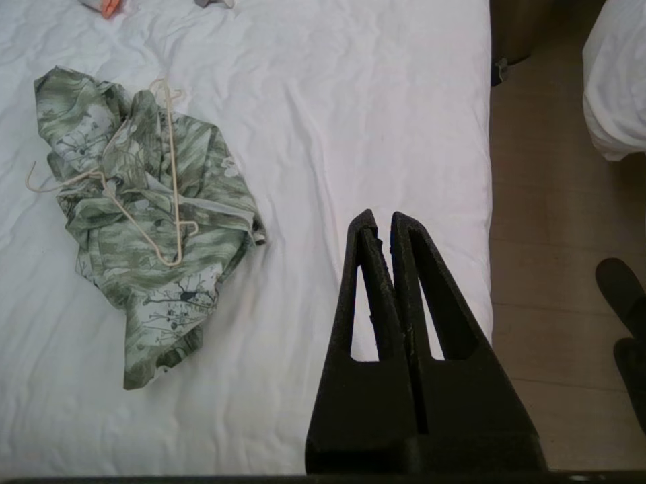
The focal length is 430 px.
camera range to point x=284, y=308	577 millimeters
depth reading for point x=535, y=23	1427 millimeters
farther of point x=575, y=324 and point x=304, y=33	Point x=575, y=324
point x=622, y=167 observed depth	1366 millimeters
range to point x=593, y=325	1142 millimeters
